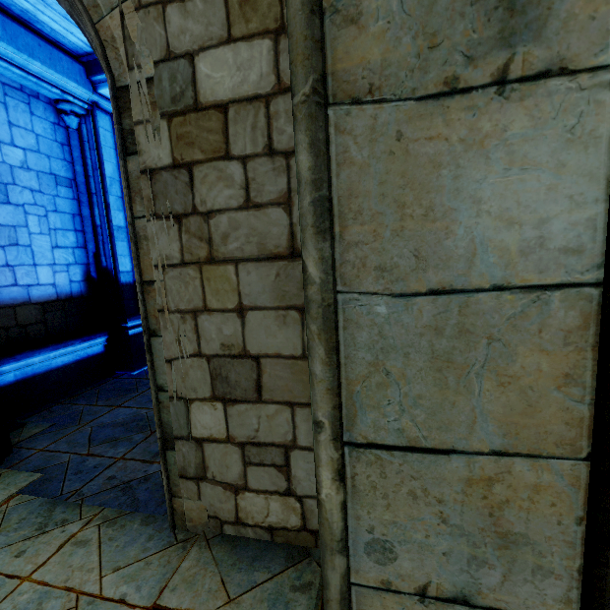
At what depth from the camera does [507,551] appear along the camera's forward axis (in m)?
0.96

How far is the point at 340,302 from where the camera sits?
0.97 m

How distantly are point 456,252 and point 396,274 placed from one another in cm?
17

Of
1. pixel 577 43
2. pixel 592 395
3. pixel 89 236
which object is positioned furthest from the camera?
pixel 89 236

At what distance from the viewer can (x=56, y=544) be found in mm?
2553

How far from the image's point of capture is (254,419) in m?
2.30

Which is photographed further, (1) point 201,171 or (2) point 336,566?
(1) point 201,171

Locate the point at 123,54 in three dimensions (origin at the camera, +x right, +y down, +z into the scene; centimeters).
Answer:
(-122, -169, 213)

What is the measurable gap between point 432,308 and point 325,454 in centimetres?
57

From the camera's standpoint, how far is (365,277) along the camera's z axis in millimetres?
940

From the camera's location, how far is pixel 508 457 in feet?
3.02

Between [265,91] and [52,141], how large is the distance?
21.1 ft

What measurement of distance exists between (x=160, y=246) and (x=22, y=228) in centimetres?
509

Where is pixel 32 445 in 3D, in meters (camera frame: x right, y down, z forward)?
(-3.55, 1.83, 4.08)

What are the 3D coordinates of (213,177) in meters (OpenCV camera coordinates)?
(-0.62, -0.85, 2.11)

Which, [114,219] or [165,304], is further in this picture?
[114,219]

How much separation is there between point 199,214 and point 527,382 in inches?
80.5

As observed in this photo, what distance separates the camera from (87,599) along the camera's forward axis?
2.10m

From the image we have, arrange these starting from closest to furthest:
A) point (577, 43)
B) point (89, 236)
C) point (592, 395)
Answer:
point (577, 43) → point (592, 395) → point (89, 236)

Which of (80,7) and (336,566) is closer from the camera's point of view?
(336,566)

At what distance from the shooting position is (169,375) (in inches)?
95.0

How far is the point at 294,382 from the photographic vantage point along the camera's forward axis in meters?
2.18

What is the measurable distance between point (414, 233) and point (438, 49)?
0.46 meters
